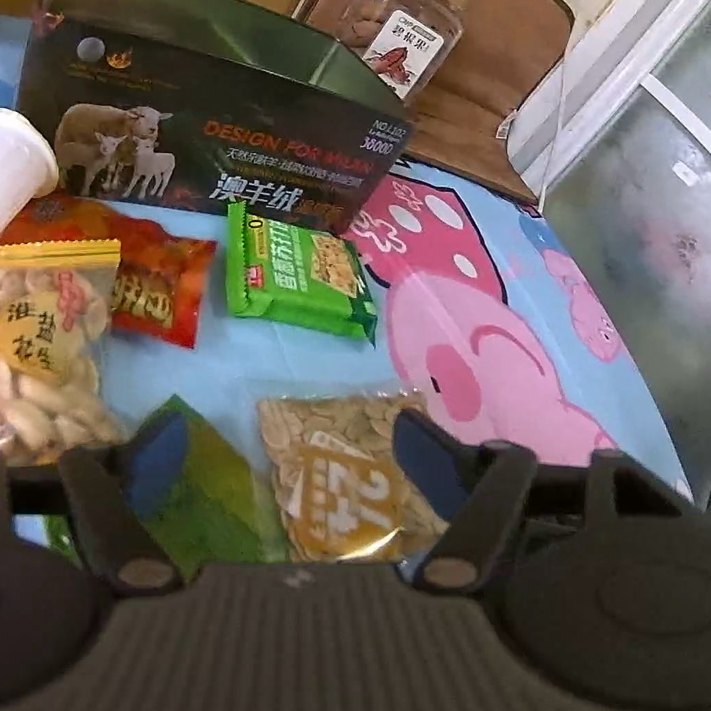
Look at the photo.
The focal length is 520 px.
1. In the camera view, does sliding the red packet near column 154, row 274 away from the green cracker packet near column 299, row 274 mean moving it left or right?
left
2. Imagine walking toward the camera from a point far beyond both objects along its line of sight. Which would you reach first, the green cracker packet near column 299, row 274 or the green-yellow packet near column 209, row 488?
the green cracker packet
3. To grab the red packet near column 154, row 274 from the side while staying clear of the green cracker packet near column 299, row 274, approach from its right or left side, camera's view?
left
4. Which of the image's two halves, left or right, should you print if you want the part of the peanut bag near column 37, row 350 in the print?
left
